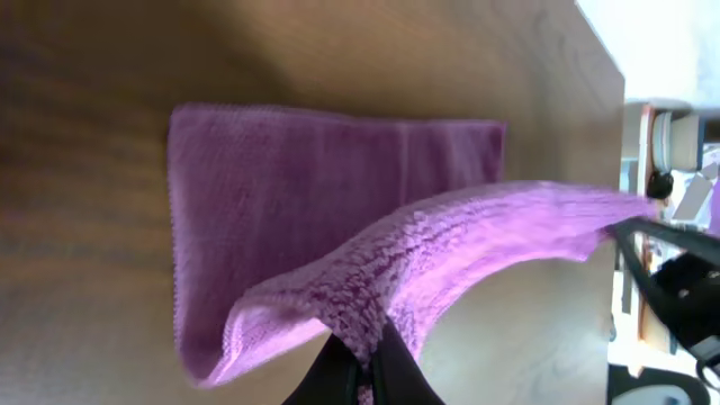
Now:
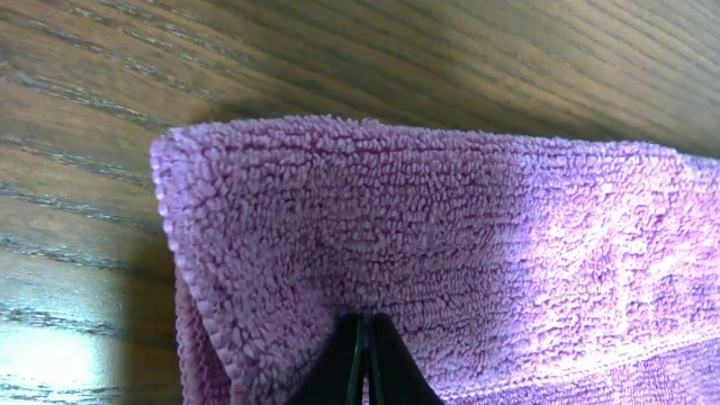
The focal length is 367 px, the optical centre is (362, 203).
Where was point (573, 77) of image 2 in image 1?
[358, 61]
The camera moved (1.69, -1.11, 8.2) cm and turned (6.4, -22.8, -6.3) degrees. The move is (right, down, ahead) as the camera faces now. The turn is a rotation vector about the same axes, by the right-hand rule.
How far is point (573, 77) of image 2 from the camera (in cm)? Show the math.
Match in image 1: (358, 61)
Lens distortion: small
Without the rotation = (358, 61) rotated by (-6.4, 22.8, 6.3) degrees = (523, 106)
Disparity in x = 523 - 573 = -50 px
Pixels from centre = 523 - 362 = 161 px
Depth = (focal length * move right - pixels from centre * move ahead) / disparity = (367 * 1.69 - 161 * 8.2) / (-50) = (620.23 - 1320.2) / (-50) = -699.97 / (-50) = 14.0 cm
